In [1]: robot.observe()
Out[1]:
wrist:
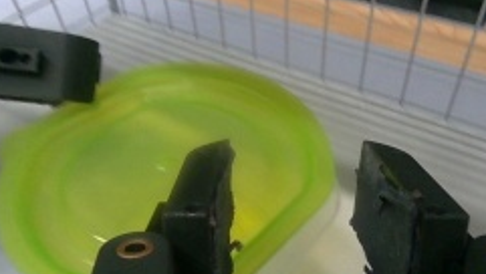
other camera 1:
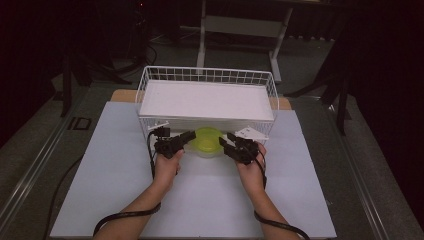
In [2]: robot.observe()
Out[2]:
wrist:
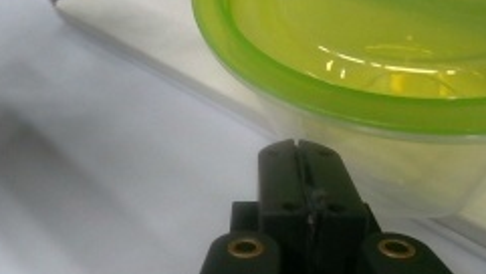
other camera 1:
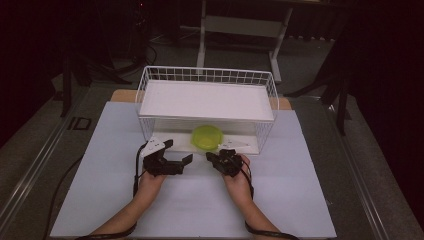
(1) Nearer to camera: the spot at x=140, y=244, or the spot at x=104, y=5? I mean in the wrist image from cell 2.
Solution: spot at x=140, y=244
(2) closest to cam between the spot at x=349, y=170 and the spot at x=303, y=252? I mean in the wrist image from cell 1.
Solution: spot at x=303, y=252
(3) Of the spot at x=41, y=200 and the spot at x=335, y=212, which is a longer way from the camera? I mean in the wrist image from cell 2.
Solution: spot at x=41, y=200
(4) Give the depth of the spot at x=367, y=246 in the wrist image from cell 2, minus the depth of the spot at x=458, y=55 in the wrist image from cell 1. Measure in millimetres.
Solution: -259
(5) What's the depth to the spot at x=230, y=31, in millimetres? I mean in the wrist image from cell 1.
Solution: 330
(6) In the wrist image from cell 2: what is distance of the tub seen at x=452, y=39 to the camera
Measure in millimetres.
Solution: 170
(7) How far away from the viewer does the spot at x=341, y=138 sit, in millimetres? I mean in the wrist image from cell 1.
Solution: 233
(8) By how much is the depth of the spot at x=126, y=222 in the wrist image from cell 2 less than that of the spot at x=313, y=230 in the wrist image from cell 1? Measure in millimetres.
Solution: 27
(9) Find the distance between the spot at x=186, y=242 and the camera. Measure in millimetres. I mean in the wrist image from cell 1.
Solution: 72
